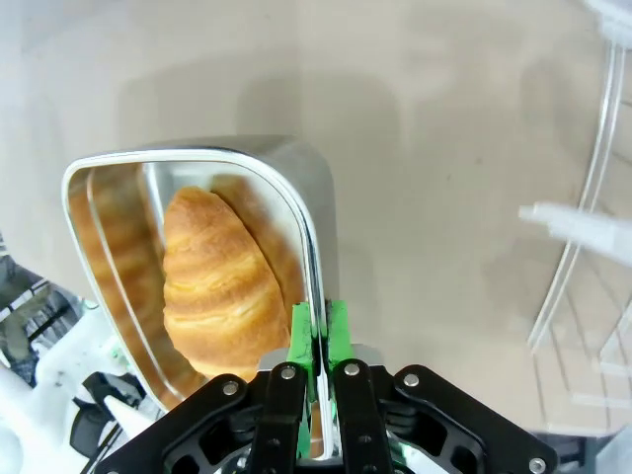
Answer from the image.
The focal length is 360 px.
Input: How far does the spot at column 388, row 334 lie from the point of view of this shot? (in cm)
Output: 34.0
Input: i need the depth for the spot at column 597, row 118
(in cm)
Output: 18.9
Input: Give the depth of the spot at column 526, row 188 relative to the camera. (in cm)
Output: 23.4
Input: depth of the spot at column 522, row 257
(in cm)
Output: 25.8
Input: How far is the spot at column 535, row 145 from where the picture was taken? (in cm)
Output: 21.8
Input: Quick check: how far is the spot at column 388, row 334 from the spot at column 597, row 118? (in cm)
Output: 26.7
